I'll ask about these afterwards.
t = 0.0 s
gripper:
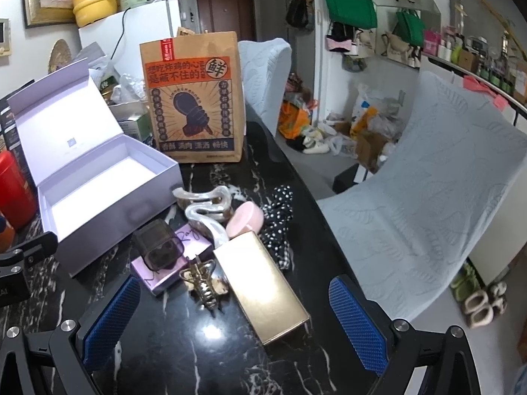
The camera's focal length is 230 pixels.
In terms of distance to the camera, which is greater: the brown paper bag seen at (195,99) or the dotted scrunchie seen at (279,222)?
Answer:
brown paper bag
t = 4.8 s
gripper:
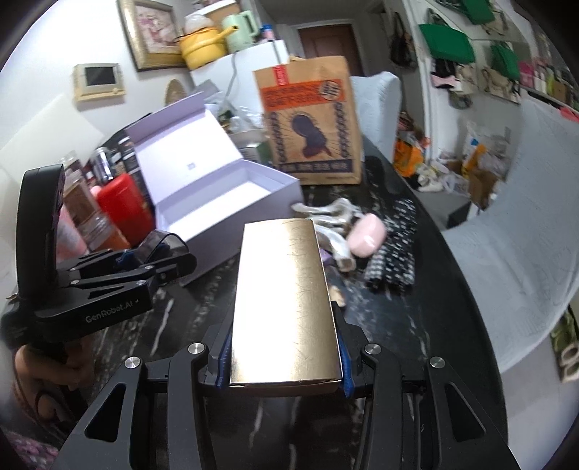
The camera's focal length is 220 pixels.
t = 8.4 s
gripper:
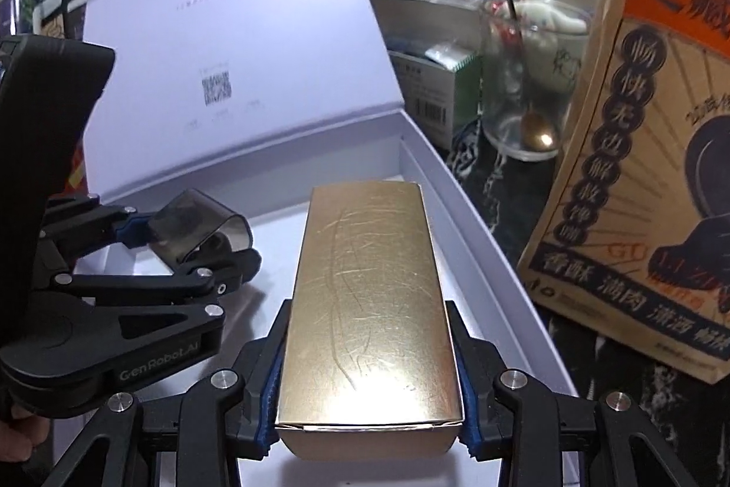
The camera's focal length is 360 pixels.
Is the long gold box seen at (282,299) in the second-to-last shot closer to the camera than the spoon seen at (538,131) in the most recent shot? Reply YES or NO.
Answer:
YES
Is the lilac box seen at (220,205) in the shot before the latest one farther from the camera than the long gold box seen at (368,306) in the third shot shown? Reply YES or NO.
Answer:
YES
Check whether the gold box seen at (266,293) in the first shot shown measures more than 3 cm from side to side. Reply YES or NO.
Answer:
YES
